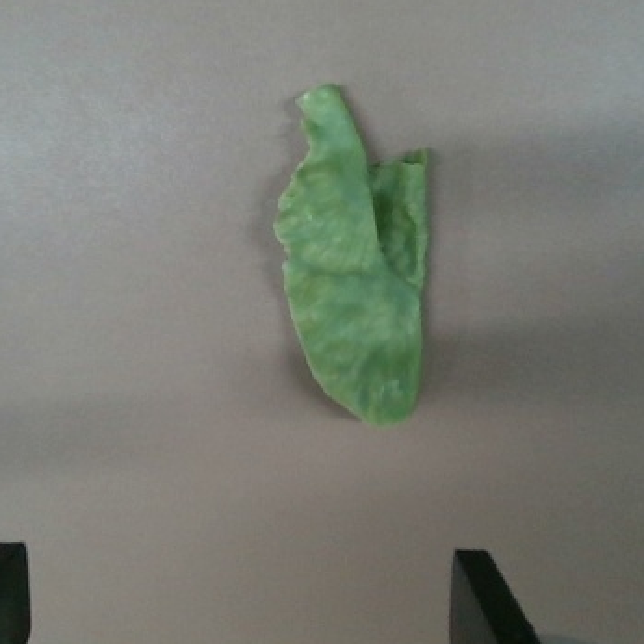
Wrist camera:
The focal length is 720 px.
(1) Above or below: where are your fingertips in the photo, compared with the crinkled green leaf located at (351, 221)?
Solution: The fingertips appear below the crinkled green leaf located at (351, 221) in the photo.
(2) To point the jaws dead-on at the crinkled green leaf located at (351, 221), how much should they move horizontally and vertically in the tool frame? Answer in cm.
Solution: It's 4 centimetres right and 9 centimetres up.
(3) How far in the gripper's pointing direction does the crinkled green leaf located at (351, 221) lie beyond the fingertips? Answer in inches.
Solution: That'd be 5 inches.
